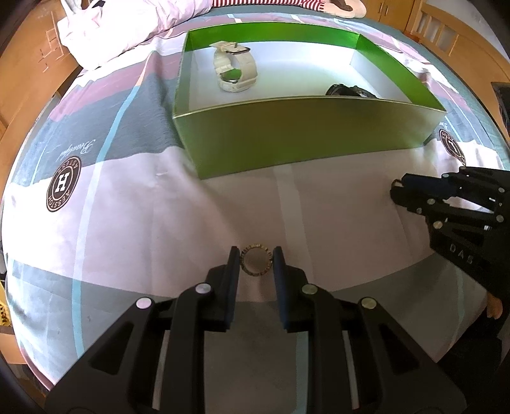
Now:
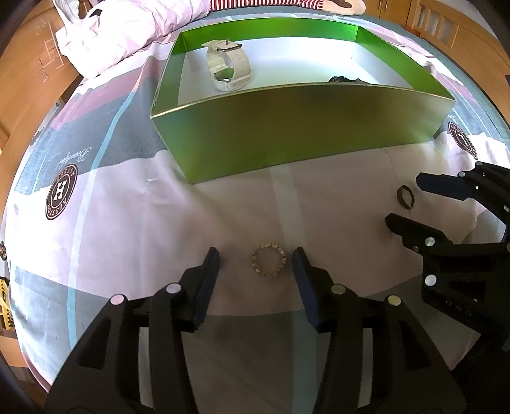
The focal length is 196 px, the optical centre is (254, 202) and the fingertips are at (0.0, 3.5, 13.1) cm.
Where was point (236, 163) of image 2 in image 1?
[244, 162]
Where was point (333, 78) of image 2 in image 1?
[333, 86]
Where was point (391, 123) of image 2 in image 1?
[385, 131]
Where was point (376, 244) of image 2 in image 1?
[371, 240]
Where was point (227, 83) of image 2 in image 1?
[233, 84]
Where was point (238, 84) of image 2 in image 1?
[244, 86]
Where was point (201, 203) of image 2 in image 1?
[211, 198]
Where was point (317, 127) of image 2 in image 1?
[319, 133]
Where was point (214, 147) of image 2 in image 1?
[227, 147]
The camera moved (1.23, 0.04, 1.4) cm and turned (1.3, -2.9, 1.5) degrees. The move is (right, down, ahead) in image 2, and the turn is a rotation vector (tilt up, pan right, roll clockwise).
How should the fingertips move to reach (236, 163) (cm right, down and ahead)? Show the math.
Match in image 1: (244, 162)
Lens distortion: small
Without the rotation = (244, 162) rotated by (-1.3, 2.9, -1.5) degrees = (253, 167)
Shift in x = 253 - 236 = 17 px
Pixels from centre = 253 - 254 = -1 px
Depth = (focal length * move right - pixels from centre * move ahead) / shift = (196 * 1.23 - (-1) * 1.4) / 17 = (241.08 - (-1.4)) / 17 = 242.48 / 17 = 14.3 cm
Right of the camera = (x - centre x) * depth / focal length = (236 - 254) * 14.3 / 196 = -1.3 cm
Down from the camera = (y - centre y) * depth / focal length = (163 - 202) * 14.3 / 196 = -2.8 cm
Offset = (right, down, depth) - fingertips = (-1.3, -2.8, 14.3) - (0.0, 3.5, 13.1) = (-1.3, -6.3, 1.2) cm
If I closed now, would that point be between the fingertips? no
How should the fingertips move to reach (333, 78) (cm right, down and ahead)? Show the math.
Match in image 1: (333, 86)
Lens distortion: too large to triangulate
Depth by eye ≈ 15.9 cm
Right of the camera ≈ 8.1 cm
Down from the camera ≈ -12.7 cm
Offset = (right, down, depth) - fingertips = (8.1, -12.7, 15.9) - (0.0, 3.5, 13.1) = (8.1, -16.2, 2.8) cm
If I closed now, would that point be between the fingertips? no
